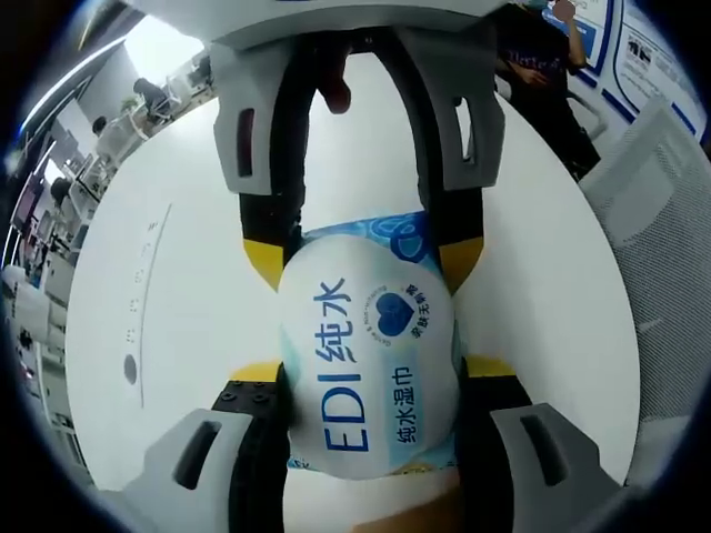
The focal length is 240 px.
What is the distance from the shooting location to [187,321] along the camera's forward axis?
174mm

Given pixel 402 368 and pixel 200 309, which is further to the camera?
pixel 200 309

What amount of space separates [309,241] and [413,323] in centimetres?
5.7

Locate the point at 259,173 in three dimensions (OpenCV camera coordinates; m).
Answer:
(-0.039, -0.031, 0.076)

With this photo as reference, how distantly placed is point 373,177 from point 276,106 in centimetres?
16.7

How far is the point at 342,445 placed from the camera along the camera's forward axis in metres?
0.069

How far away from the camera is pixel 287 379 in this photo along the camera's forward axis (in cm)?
8.5

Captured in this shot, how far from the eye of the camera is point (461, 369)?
89 millimetres

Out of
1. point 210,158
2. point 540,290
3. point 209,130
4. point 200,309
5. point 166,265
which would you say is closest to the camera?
point 540,290

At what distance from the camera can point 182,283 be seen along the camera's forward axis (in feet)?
0.633

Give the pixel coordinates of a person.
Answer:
(544, 78)

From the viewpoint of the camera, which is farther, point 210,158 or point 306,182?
point 210,158

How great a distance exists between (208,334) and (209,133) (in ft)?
1.263

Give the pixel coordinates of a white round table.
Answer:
[167, 332]

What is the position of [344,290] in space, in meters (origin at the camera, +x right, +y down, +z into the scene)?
(-0.008, 0.013, 0.092)

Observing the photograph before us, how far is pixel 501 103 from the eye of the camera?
0.280 metres

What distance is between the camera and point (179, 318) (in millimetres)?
176

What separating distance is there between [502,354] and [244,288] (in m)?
0.212

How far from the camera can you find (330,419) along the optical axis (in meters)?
0.074
